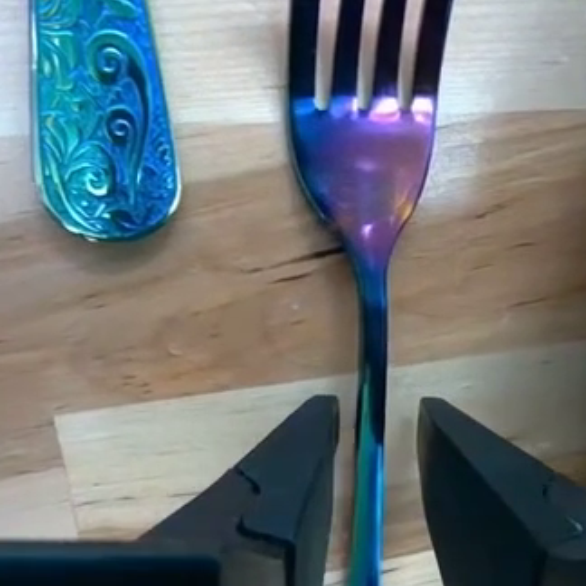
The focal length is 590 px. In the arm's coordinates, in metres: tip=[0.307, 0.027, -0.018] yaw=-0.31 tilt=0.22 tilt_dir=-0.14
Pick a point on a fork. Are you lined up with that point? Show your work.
Fork: pixel (369, 158)
Going straight down, the gripper lands at: (383, 427)
Offset right in the image ~ -0.004 m
Offset up in the image ~ 0.048 m
Image right, in the arm's axes = (cos(yaw), sin(yaw)) = (cos(-0.31), sin(-0.31)) = (0.952, -0.305)
Image up, in the arm's axes = (-sin(yaw), cos(yaw)) = (0.305, 0.952)
Move = offset right * image right + offset up * image up = -0.004 * (0.952, -0.305) + 0.048 * (0.305, 0.952) = (0.011, 0.047) m
Goal = tip + move = (0.307, 0.027) + (0.011, 0.047) = (0.318, 0.074) m
Length of the move = sqrt(0.011**2 + 0.047**2) = 0.048 m
Lined up (within 0.02 m)? 0.048 >= 0.02, so no
